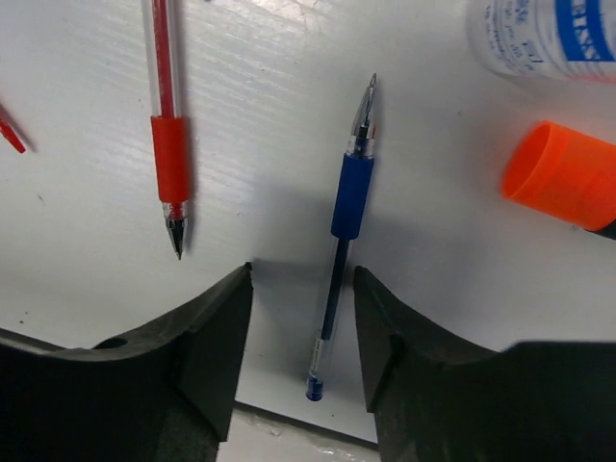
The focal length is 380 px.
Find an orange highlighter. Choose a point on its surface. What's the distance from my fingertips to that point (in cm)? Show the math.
Where the fingertips would meet: at (301, 276), depth ≈ 14.9 cm
Orange highlighter: at (561, 168), depth ≈ 11.0 cm
Ahead = object depth - fingertip depth = 11.0 - 14.9 = -3.9 cm
Right of the fingertips ≈ 7.8 cm
Down from the fingertips ≈ -3.7 cm
Distance = √(ahead² + right² + down²) = √((-3.9)² + 7.8² + (-3.7)²) = 9.5 cm
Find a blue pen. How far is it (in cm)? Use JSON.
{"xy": [356, 173], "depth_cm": 12.7}
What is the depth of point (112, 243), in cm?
15.1
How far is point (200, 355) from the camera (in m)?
0.09
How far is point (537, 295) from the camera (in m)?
0.14
